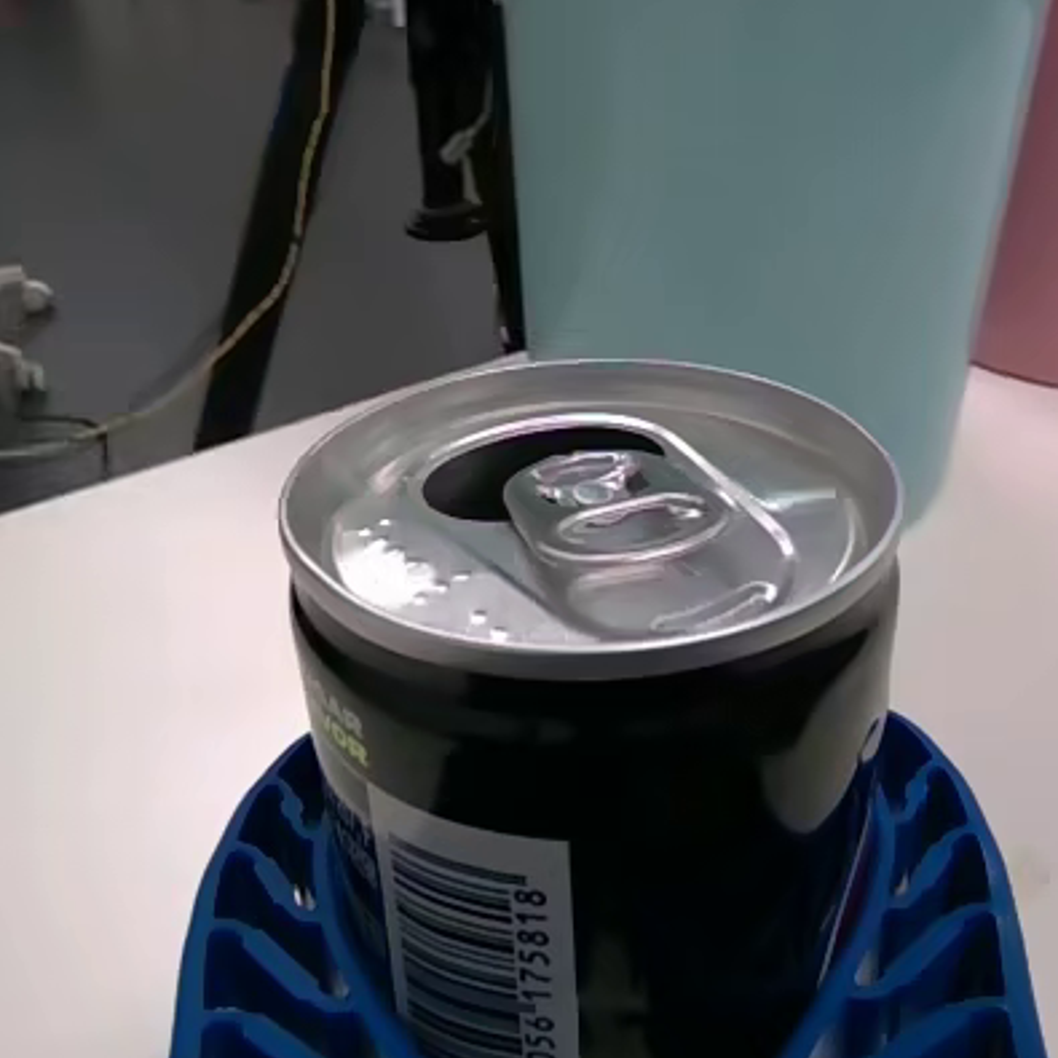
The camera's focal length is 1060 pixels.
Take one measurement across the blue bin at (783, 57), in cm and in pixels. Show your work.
Real size ≈ 14.0 cm
Edge pixels: (507, 15), (1019, 130)
Size in the image = √((1019 − 507)² + (130 − 15)²) = 525 px
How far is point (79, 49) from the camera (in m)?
4.615
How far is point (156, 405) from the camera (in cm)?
202.2
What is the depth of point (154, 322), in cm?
235.1
